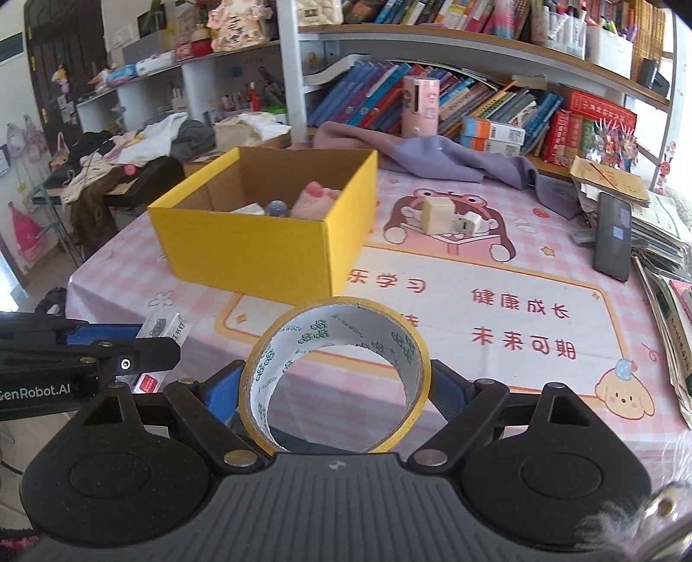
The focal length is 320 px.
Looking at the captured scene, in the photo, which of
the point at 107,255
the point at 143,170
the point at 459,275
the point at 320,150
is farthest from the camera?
the point at 143,170

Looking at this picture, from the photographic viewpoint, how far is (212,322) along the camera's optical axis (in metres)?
0.364

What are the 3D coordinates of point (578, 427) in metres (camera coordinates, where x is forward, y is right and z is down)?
(0.056, 0.058, 0.033)

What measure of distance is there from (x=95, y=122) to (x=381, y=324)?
1722 mm

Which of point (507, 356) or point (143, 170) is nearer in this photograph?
point (507, 356)

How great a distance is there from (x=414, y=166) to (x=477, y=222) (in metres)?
0.224

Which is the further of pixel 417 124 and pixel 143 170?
pixel 143 170

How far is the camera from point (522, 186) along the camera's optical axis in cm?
59.7

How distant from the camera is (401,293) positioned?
386mm

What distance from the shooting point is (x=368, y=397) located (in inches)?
11.40

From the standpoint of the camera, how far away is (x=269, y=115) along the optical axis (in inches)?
26.44

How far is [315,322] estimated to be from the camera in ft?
0.496

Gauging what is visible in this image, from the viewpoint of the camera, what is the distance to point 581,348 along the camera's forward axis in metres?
0.300

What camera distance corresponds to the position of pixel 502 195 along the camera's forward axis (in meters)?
0.582

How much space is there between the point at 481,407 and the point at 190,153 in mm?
943

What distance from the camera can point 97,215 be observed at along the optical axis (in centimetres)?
72.0

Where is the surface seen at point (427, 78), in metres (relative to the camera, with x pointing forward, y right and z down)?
(0.589, 0.206, -0.468)

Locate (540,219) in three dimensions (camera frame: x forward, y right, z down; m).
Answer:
(0.512, 0.389, -0.131)

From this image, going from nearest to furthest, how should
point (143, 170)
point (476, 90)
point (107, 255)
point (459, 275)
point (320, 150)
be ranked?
point (459, 275)
point (320, 150)
point (107, 255)
point (476, 90)
point (143, 170)

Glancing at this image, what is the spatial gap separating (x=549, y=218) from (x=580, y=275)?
6.70 inches

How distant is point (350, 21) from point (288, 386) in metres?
0.793

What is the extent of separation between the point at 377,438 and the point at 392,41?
972mm

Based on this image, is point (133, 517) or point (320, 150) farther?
point (320, 150)
